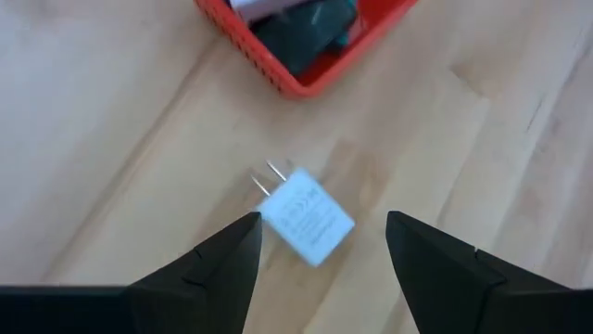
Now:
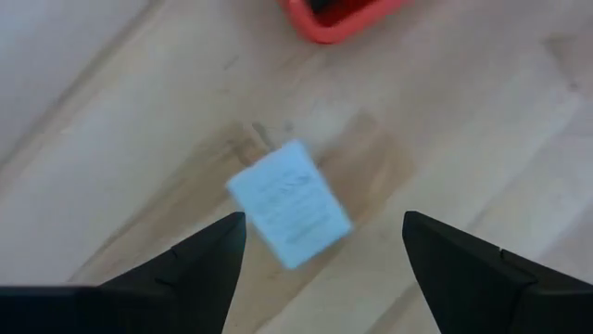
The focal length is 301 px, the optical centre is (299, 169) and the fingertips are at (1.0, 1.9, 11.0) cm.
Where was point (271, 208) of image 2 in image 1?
[293, 220]
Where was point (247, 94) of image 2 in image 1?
[254, 144]
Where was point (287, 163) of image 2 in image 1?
[297, 184]
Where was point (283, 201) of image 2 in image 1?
[300, 213]
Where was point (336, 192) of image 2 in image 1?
[337, 200]
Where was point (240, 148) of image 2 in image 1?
[257, 186]
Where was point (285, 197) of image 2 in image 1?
[301, 209]
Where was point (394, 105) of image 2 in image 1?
[362, 132]
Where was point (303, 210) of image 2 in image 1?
[316, 216]
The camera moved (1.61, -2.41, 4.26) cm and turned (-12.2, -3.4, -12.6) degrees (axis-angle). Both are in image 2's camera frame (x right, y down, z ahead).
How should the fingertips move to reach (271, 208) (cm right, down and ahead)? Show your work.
In image 1: (293, 220)
Lens distortion: small
With the camera's turn undone = (293, 220) rotated by (12.2, 3.4, 12.6) degrees = (307, 155)
Shift in y = 155 - 208 = -53 px
Pixels from centre = 155 - 169 = -14 px
Depth = (focal length * move down - pixels from centre * move ahead) / shift = (301 * (-2.41) - (-14) * 4.26) / (-53) = (-725.41 - (-59.64)) / (-53) = -665.77 / (-53) = 12.6 cm
Right of the camera = (x - centre x) * depth / focal length = (271 - 299) * 12.6 / 301 = -1.2 cm
Down from the camera = (y - centre y) * depth / focal length = (208 - 169) * 12.6 / 301 = 1.6 cm
From the fingertips = (right, down, depth) - fingertips = (-1.2, 1.6, 12.6) - (1.0, 1.9, 11.0) = (-2.2, -0.3, 1.6) cm
Is that point where the fingertips would close? no
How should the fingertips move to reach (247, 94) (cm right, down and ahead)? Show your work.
In image 1: (254, 144)
Lens distortion: small
With the camera's turn undone = (254, 144) rotated by (12.2, 3.4, 12.6) degrees = (284, 70)
Shift in x = 284 - 247 = 37 px
Pixels from centre = 284 - 299 = -15 px
Depth = (focal length * move right - pixels from centre * move ahead) / shift = (301 * 1.61 - (-15) * 4.26) / 37 = (484.61 - (-63.9)) / 37 = 548.51 / 37 = 14.8 cm
Right of the camera = (x - centre x) * depth / focal length = (247 - 299) * 14.8 / 301 = -2.6 cm
Down from the camera = (y - centre y) * depth / focal length = (94 - 169) * 14.8 / 301 = -3.7 cm
From the fingertips = (right, down, depth) - fingertips = (-2.6, -3.7, 14.8) - (1.0, 1.9, 11.0) = (-3.6, -5.6, 3.8) cm
Is that point where the fingertips would close? no
